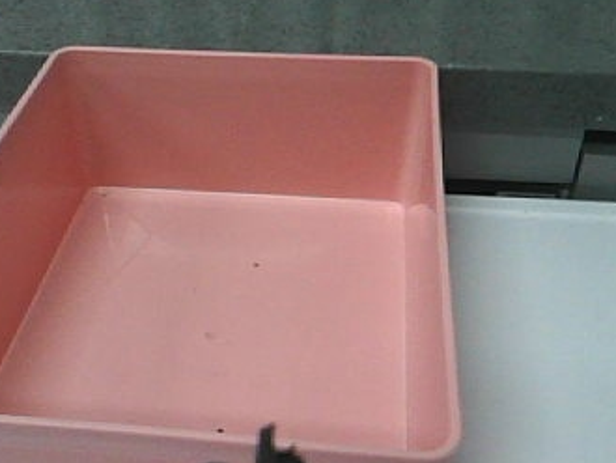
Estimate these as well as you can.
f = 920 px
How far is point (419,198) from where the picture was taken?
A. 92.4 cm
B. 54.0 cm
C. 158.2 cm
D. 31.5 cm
B
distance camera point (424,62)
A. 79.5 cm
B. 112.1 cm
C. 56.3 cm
C
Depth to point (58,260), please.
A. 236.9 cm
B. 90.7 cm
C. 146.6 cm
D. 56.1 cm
D
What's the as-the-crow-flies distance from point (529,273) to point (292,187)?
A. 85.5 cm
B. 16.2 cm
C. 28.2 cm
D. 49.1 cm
B
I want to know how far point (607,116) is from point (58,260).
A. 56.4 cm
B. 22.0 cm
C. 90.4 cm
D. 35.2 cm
D
